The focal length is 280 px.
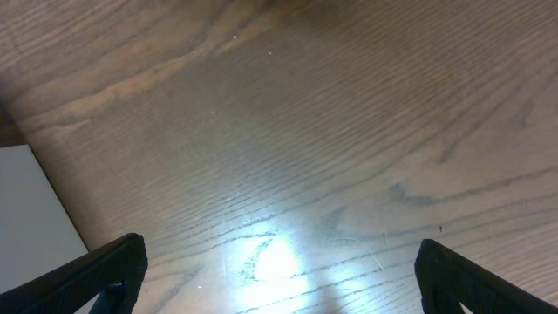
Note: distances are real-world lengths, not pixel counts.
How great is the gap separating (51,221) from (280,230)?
21.9 centimetres

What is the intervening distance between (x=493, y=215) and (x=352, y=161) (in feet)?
0.481

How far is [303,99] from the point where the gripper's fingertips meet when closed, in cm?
18.9

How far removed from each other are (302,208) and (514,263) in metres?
0.216

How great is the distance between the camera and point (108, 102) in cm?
27.0

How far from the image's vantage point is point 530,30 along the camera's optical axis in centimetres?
24.2

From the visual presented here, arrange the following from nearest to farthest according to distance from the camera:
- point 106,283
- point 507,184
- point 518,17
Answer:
point 106,283 < point 518,17 < point 507,184

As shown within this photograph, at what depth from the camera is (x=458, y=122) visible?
257 mm

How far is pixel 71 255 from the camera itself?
27.5 centimetres

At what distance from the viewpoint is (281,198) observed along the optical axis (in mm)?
277

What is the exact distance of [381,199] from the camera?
0.895 ft

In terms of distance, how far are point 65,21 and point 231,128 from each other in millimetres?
182

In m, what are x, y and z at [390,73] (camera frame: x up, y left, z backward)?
(0.074, -0.102, -0.254)

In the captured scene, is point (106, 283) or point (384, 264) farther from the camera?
point (384, 264)

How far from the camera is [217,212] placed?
28.3 centimetres

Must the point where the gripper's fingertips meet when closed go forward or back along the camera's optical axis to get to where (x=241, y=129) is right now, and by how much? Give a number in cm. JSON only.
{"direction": "forward", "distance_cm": 17.4}

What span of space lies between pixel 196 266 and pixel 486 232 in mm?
292

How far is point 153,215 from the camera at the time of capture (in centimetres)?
28.7

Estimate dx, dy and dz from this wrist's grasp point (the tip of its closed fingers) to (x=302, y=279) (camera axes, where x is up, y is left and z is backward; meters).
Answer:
(-0.093, -0.027, -0.196)

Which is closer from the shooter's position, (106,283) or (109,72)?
(106,283)

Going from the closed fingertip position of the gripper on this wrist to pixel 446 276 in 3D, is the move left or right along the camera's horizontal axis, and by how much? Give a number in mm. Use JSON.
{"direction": "right", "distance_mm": 48}

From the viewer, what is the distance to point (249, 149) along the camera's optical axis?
27.1cm

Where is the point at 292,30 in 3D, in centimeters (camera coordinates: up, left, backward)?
(11.1, -1.4, -25.2)

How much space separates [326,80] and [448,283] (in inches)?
8.17

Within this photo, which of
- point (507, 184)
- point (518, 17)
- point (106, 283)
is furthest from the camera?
point (507, 184)

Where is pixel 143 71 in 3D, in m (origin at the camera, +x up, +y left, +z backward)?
(0.079, 0.125, -0.264)

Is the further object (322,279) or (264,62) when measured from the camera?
(322,279)
